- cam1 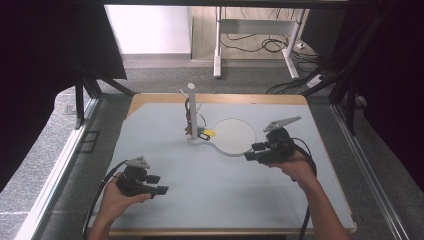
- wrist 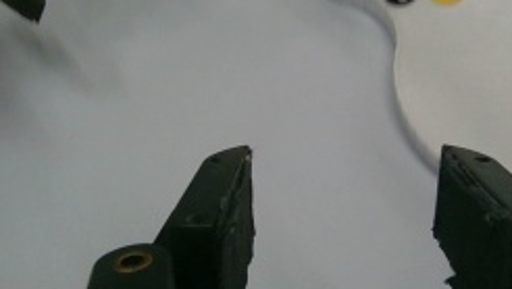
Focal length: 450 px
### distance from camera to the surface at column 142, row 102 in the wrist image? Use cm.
Maybe 32.2 cm.

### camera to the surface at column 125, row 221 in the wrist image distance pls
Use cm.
Roughly 28.0 cm from the viewpoint.

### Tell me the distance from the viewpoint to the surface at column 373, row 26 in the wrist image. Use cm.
Estimated at 29.1 cm.

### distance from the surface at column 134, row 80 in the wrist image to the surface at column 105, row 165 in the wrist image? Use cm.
About 6.7 cm.

